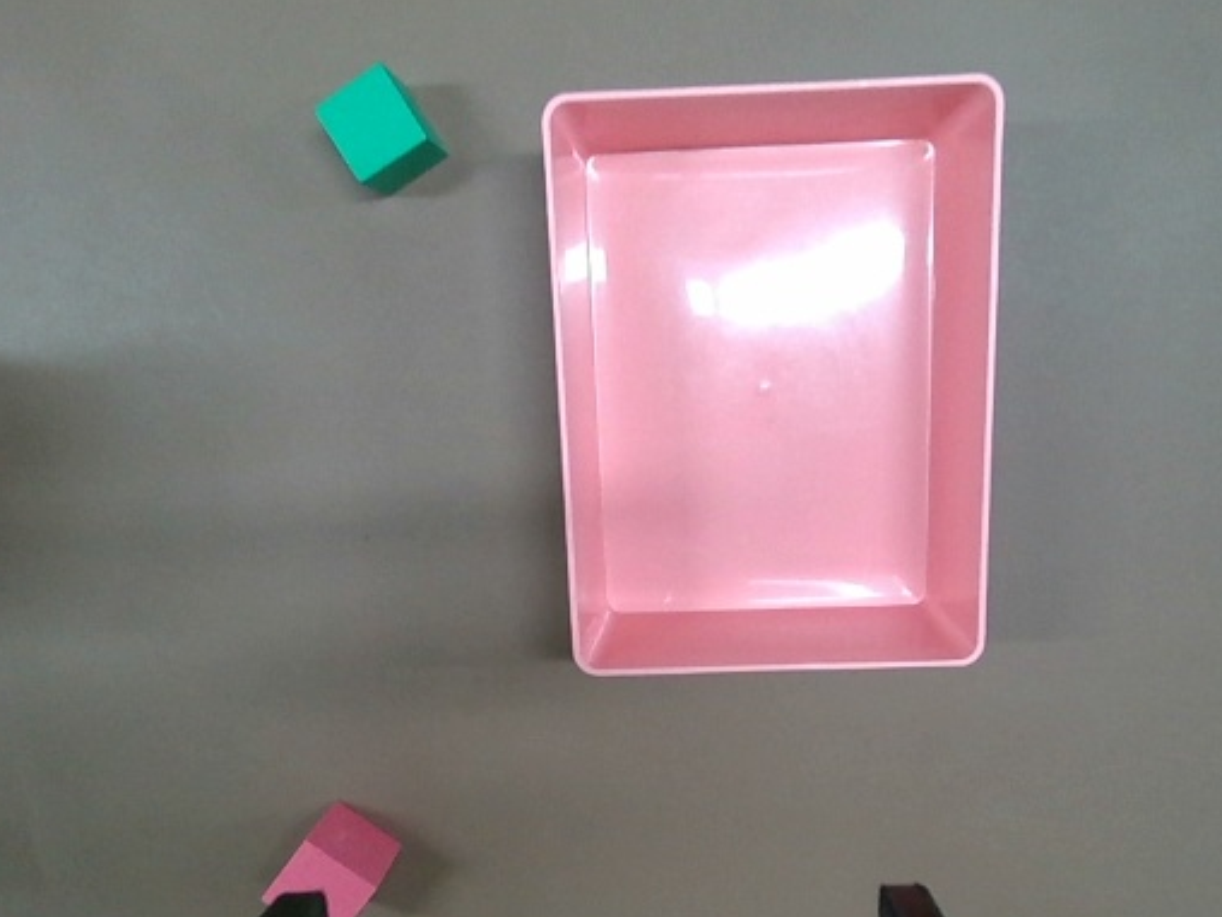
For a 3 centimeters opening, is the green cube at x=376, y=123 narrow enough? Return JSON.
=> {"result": false}
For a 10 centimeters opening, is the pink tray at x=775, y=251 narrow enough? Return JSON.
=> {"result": false}
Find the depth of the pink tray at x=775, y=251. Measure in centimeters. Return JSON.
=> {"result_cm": 58.9}
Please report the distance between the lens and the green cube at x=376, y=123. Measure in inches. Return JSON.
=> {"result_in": 21.1}
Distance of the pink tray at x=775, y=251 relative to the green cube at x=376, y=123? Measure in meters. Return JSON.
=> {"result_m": 0.250}
